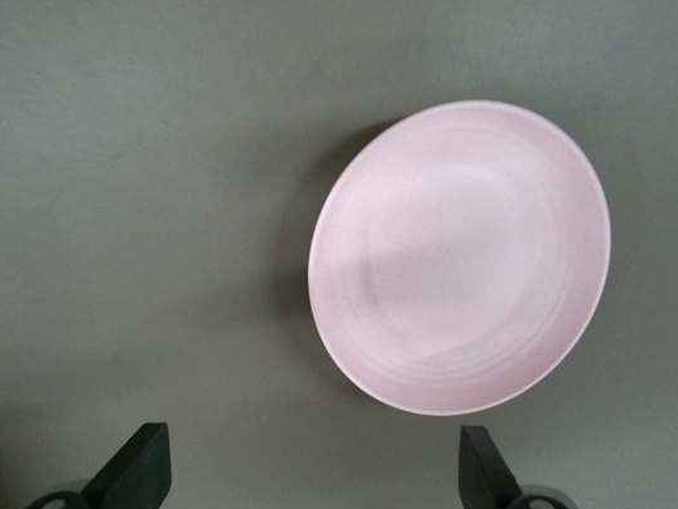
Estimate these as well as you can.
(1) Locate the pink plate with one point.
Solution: (458, 257)
